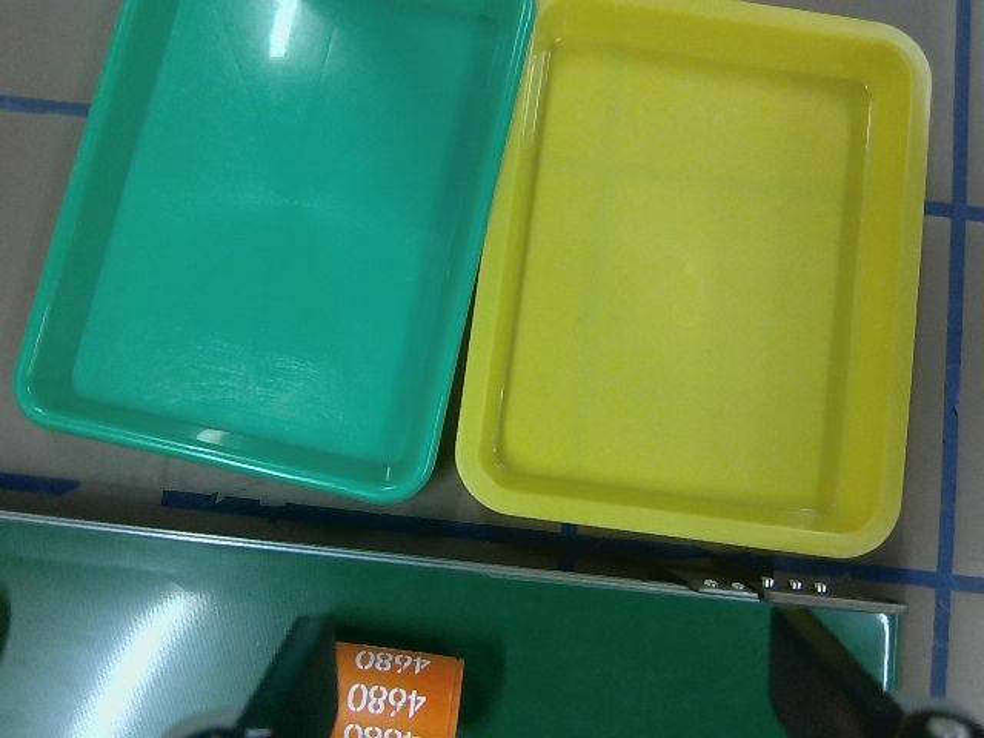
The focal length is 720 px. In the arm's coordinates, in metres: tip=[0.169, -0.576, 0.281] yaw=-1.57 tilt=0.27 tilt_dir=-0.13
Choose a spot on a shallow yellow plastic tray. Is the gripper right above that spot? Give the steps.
Shallow yellow plastic tray: at (695, 326)
Where the gripper would land: (502, 537)
Error right in the picture: about 0.123 m
Error up in the picture: about 0.127 m
Picture right, in the arm's axes = (cos(yaw), sin(yaw)) = (cos(-1.57), sin(-1.57)) = (0.001, -1.000)
Picture up, in the arm's axes = (-sin(yaw), cos(yaw)) = (1.000, 0.001)
Move = error right * picture right + error up * picture up = 0.123 * (0.001, -1.000) + 0.127 * (1.000, 0.001) = (0.127, -0.123) m
New position = tip + move = (0.169, -0.576) + (0.127, -0.123) = (0.296, -0.699) m
Length of the move = sqrt(0.127^2 + (-0.123)^2) = 0.177 m
Lined up (within 0.02 m)? 0.177 >= 0.02, so no
